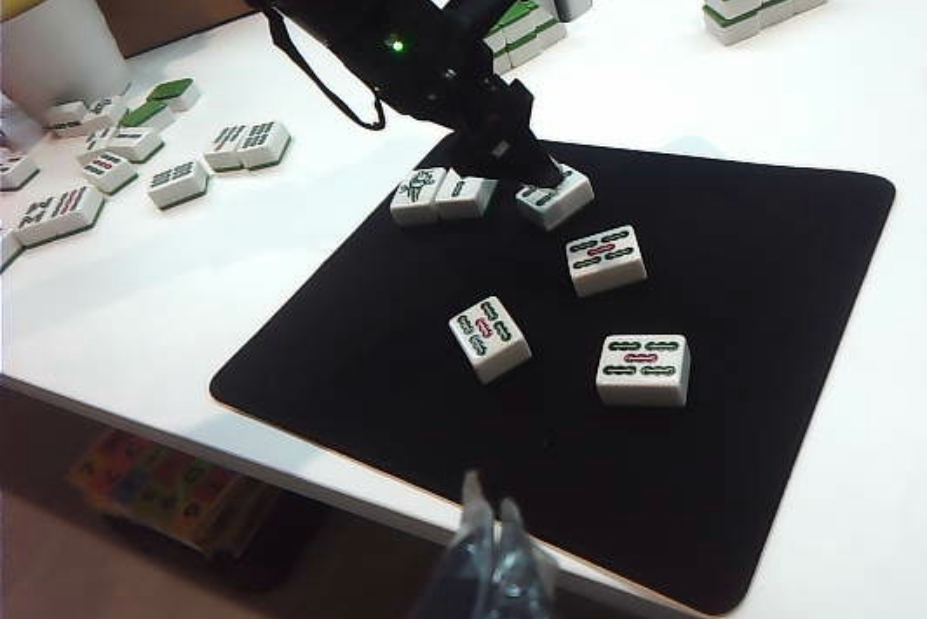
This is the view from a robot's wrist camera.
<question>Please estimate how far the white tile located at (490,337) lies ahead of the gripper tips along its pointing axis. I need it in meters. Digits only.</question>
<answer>0.282</answer>
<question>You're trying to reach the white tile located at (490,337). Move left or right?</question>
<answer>left</answer>
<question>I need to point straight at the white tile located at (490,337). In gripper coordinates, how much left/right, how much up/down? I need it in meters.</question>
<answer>0.041 left, then 0.209 down</answer>
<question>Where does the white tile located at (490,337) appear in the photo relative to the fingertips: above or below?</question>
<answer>above</answer>
